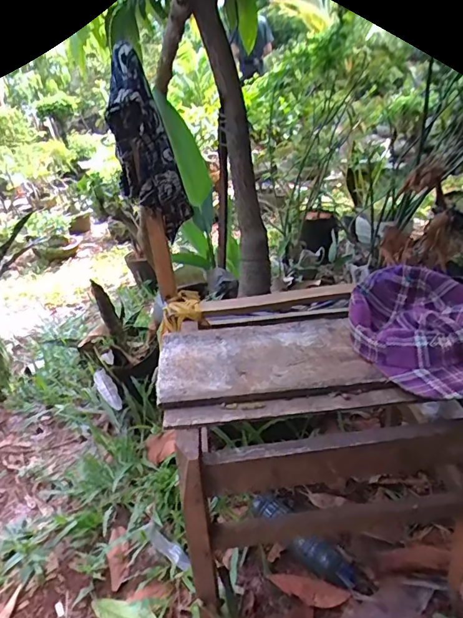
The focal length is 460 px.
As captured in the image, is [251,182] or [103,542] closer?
[103,542]

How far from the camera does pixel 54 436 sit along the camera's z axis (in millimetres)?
1252

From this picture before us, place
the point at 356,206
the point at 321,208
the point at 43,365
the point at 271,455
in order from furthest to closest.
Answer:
the point at 356,206
the point at 321,208
the point at 43,365
the point at 271,455

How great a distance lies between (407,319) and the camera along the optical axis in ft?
2.27

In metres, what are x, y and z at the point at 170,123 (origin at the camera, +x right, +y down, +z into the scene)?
(-0.161, -0.485, 1.199)

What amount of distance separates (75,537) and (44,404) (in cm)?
52.7

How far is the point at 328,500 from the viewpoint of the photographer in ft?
3.13

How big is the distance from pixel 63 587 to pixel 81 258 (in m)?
2.18

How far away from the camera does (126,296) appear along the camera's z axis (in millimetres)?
2029

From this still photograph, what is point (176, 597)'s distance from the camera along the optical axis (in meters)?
0.82

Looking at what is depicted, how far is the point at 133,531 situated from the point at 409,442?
2.020 ft

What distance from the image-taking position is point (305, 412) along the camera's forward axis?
0.59 metres

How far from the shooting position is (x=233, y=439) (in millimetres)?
995

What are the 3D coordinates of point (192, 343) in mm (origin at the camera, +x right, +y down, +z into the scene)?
(-61, 54, 714)

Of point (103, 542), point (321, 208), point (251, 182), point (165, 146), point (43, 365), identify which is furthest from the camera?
point (321, 208)

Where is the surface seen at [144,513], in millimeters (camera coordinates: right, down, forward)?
(-185, 435, 973)

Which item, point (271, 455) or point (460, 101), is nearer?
point (271, 455)

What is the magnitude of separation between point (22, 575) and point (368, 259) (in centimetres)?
156.5

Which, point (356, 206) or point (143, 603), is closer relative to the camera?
point (143, 603)

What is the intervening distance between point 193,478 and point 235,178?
0.74 m

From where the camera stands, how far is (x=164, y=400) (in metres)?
0.60

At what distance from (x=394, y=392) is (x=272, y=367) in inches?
6.56

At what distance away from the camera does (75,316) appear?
1932mm
